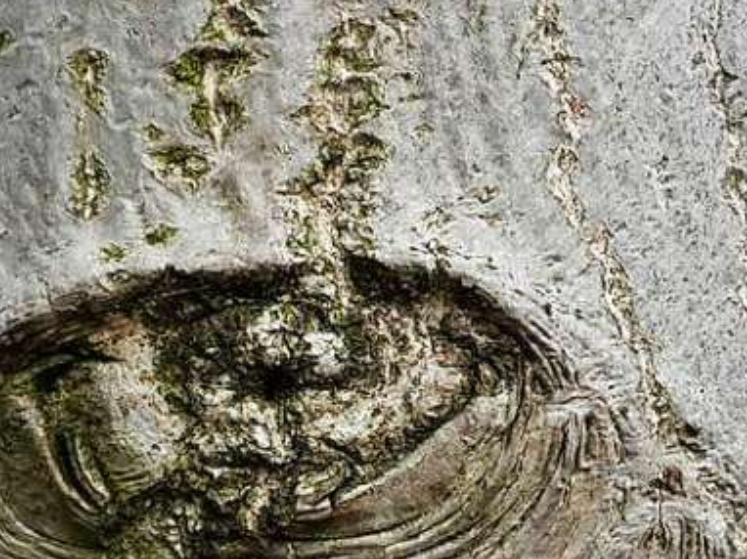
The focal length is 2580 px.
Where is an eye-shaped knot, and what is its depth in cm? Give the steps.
Pixel: (257, 407)
Edges: (8, 438), (525, 343)
Size in the image = √((525 − 8)² + (438 − 343)²) = 526 px
Real size ≈ 8.5 cm
Distance = focal length × real size / size in the image = 2580 × 8.5 / 526 = 41.7 cm
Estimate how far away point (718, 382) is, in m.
0.424
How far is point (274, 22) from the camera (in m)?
0.405
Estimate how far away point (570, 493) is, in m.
0.420
